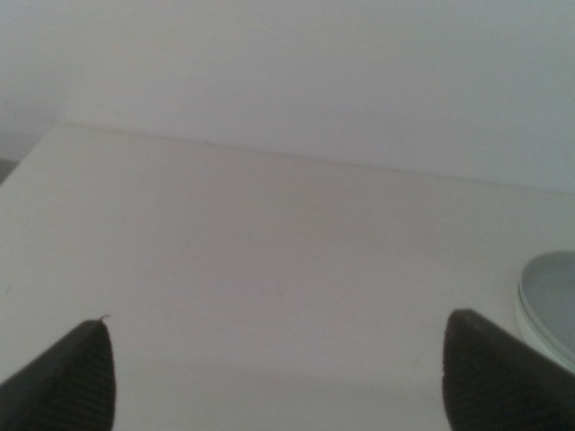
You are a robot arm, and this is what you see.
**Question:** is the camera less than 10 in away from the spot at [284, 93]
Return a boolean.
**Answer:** False

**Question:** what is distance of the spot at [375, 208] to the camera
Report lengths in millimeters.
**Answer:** The camera is 574 mm from the spot at [375, 208].

